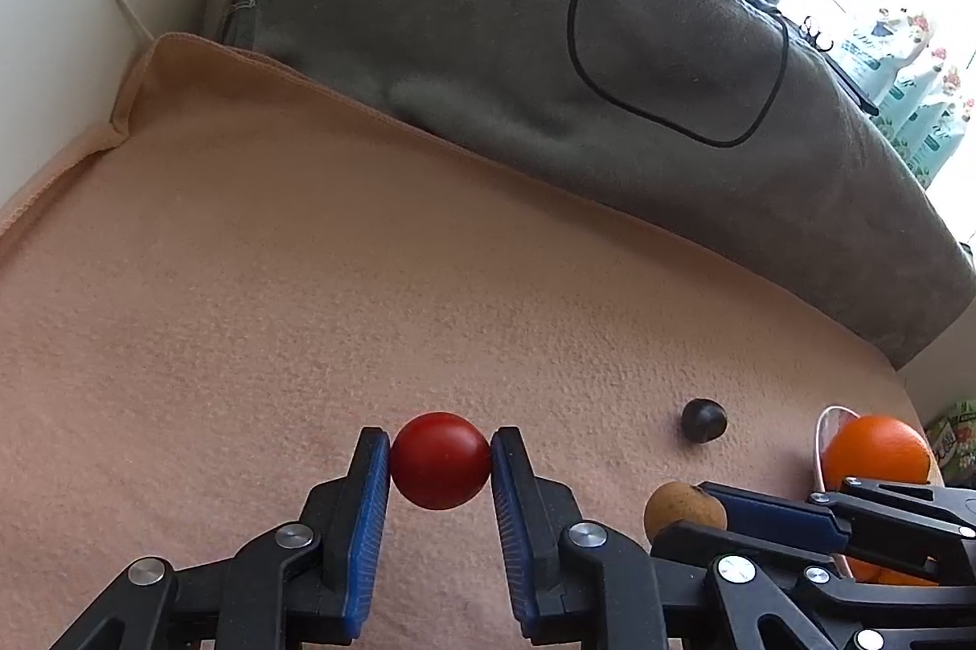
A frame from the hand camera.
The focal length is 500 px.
Q1. Which direction should a lid resting on the red cherry tomato at (439, 463) be shifted in the image to cover the dark round fruit at (702, 420) instead, left or right?
A1. right

Q2. If the red cherry tomato at (439, 463) were stacked directly on top of the dark round fruit at (702, 420), which way would the red cherry tomato at (439, 463) have to shift sideways in the image: right or left?
A2. right

Q3. Which side should I shove the peach cloth at (175, 348) from, right or left, so it slides out of the frame across the more distant side edge?
A3. left

Q4. If the robot was trying to centre the peach cloth at (175, 348), did its aim overshoot to the left?
A4. no

Q5. Subtracting the camera distance of the dark round fruit at (702, 420) from that of the red cherry tomato at (439, 463), is the result negative or positive?
A5. negative

